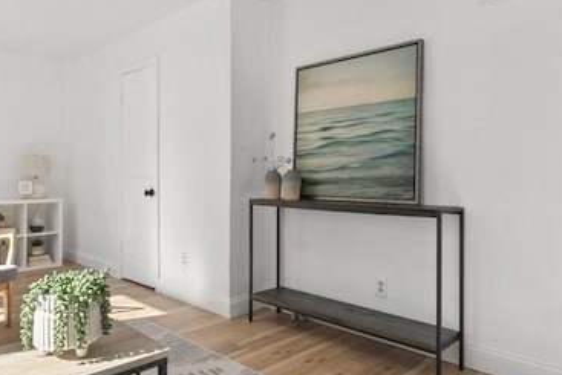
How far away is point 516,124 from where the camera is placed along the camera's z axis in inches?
93.7

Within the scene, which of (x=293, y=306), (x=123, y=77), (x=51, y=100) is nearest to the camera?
(x=293, y=306)

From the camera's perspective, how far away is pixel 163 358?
1270mm

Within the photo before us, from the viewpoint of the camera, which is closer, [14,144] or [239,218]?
[239,218]

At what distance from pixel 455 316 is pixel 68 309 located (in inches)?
83.9

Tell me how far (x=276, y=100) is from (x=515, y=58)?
1755 millimetres

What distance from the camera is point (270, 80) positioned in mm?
3630

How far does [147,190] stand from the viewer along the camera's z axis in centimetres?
427

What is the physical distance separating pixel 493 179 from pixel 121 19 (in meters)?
3.38

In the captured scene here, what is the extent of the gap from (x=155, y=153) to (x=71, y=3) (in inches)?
54.4

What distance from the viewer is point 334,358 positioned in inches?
105

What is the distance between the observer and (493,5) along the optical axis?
2.46 meters

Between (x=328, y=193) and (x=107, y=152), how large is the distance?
2.82 m

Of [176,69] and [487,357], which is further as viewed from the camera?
[176,69]

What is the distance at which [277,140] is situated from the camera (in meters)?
3.59

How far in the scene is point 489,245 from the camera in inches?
97.4

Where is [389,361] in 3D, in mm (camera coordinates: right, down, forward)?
(628, 1012, 2613)

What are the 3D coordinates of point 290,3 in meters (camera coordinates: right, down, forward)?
(0.07, -1.40, 3.52)

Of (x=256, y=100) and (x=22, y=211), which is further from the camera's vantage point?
(x=22, y=211)

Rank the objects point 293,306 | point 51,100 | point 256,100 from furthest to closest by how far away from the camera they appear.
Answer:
point 51,100 → point 256,100 → point 293,306

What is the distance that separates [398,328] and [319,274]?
33.1 inches

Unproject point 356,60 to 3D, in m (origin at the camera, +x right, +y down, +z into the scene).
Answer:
(0.49, -0.83, 3.02)

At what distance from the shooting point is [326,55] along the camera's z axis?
3.25m
